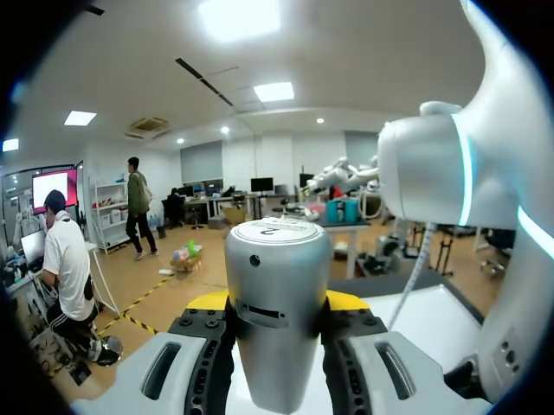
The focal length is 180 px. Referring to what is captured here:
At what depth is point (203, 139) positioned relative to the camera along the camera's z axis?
4.675 m

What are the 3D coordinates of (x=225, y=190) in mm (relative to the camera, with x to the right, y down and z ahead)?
(-1640, -686, 5183)

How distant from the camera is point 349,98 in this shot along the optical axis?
9.203ft

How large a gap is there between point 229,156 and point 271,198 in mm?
1783

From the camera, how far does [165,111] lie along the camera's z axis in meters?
2.501

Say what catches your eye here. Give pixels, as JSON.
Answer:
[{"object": "silver cylindrical probe", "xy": [277, 260]}]

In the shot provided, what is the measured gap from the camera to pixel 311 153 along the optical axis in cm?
479.4

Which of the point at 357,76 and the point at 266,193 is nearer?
the point at 357,76

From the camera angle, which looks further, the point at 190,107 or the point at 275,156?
the point at 275,156

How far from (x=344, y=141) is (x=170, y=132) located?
4.595 m

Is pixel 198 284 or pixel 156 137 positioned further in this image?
pixel 156 137

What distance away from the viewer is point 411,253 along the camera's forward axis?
153.8cm

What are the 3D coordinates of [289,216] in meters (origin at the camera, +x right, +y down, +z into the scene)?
(0.067, 0.022, 1.533)

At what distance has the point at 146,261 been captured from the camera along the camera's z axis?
2.382m

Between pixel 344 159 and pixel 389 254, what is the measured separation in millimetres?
1316

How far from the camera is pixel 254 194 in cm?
471.9

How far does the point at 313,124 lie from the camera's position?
4205mm

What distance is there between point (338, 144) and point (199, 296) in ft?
15.730
